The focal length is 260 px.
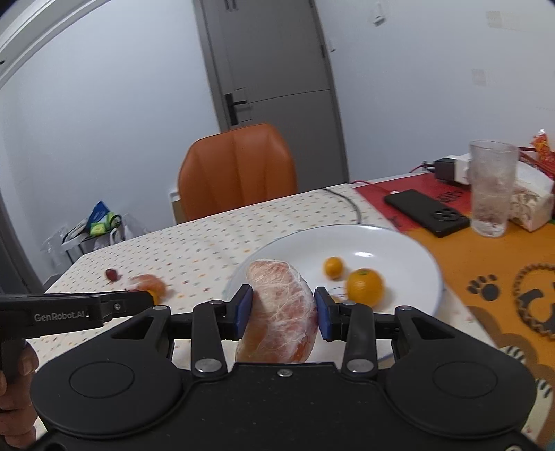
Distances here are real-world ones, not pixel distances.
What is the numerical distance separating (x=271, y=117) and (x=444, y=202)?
62.79 inches

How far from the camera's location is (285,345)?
0.11 meters

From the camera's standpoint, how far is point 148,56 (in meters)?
1.41

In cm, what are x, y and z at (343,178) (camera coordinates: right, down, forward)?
(46.7, -40.2, 202.9)

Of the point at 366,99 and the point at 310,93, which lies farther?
the point at 310,93

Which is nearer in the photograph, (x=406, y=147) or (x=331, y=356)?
(x=331, y=356)

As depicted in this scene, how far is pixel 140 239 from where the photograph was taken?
1.786ft

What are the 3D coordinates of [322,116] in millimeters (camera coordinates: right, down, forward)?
(275, -842, 1797)

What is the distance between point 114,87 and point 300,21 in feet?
4.92

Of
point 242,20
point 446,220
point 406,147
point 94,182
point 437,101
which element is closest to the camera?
point 446,220

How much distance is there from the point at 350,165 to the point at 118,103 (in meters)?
1.87

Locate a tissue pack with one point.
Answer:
(530,205)

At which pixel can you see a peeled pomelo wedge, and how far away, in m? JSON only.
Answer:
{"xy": [279, 312], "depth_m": 0.120}

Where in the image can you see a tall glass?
[490, 187]

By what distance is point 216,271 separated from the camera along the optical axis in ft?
1.16

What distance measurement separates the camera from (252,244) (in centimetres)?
40.8

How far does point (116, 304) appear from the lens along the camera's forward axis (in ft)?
0.40

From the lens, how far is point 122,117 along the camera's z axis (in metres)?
1.57

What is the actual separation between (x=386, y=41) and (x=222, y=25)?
1224 millimetres

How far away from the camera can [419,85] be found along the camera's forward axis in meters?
0.81

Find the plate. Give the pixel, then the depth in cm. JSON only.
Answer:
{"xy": [398, 243], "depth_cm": 26.8}

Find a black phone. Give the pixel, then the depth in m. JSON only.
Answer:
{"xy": [428, 212], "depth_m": 0.368}
